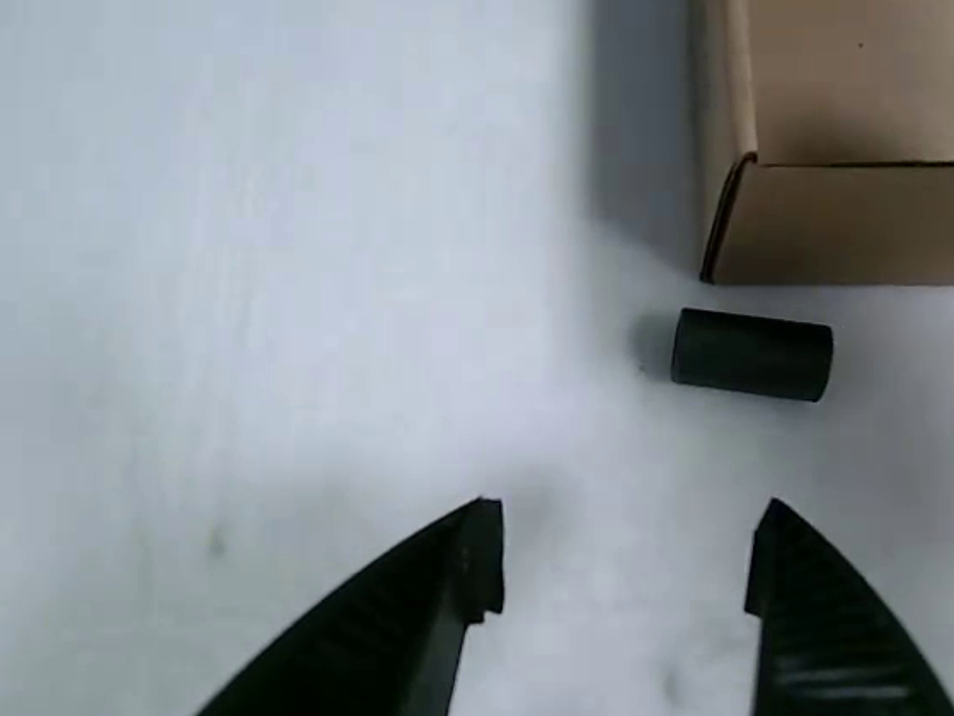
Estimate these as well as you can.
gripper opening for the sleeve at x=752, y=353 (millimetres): 18
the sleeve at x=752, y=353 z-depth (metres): 0.18
